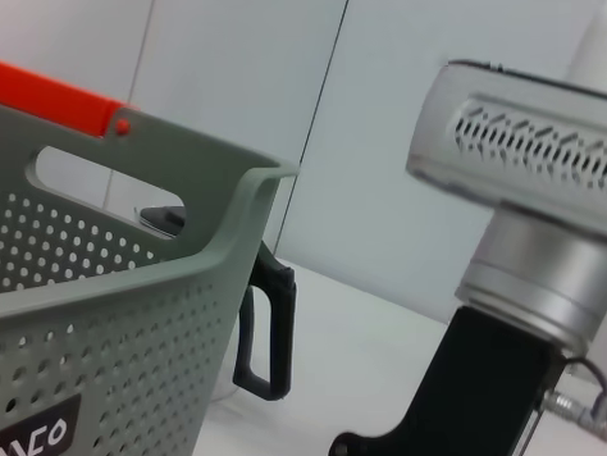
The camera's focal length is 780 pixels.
the spot at [343, 270] observed depth (inches) = 37.8
foreground pick, the spot at [448, 258] vs the spot at [160, 416] = spot at [160, 416]
distance from camera to the spot at [109, 46] (inches) = 23.7
the spot at [158, 104] depth estimate (inches) = 26.8
depth reading for the spot at [132, 263] (inches) = 17.1
distance from the spot at [160, 416] to the spot at [91, 320] (inches) = 3.7
measured depth of the spot at [91, 320] (inches) = 9.9
